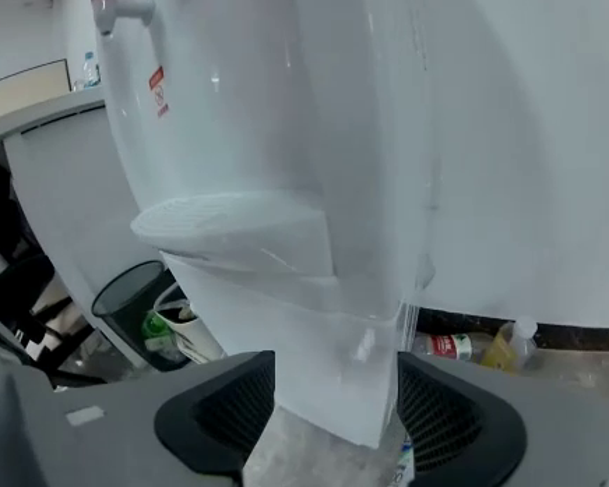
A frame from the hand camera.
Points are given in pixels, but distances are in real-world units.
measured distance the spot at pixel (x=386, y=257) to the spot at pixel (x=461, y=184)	27.6 centimetres
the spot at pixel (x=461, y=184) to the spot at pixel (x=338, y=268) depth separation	15.6 centimetres
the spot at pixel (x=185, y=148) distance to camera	15.2 centimetres
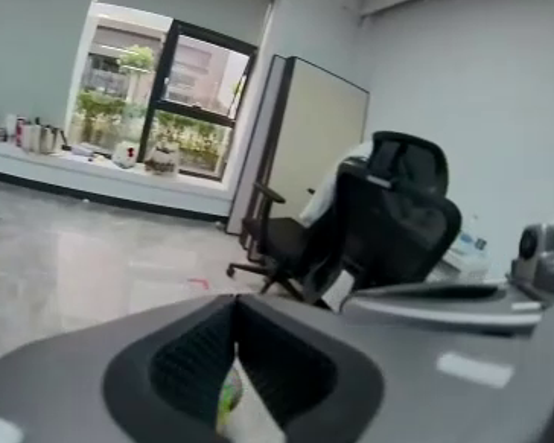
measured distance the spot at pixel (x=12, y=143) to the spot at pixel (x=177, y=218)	160.5 centimetres
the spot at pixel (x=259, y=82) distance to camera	174.2 centimetres
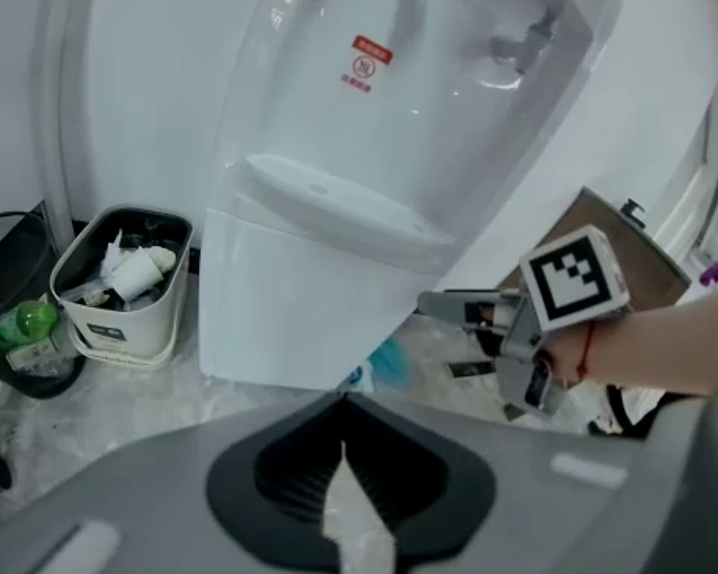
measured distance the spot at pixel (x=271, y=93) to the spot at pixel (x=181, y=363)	49.0 centimetres
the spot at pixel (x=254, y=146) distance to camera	16.2 centimetres
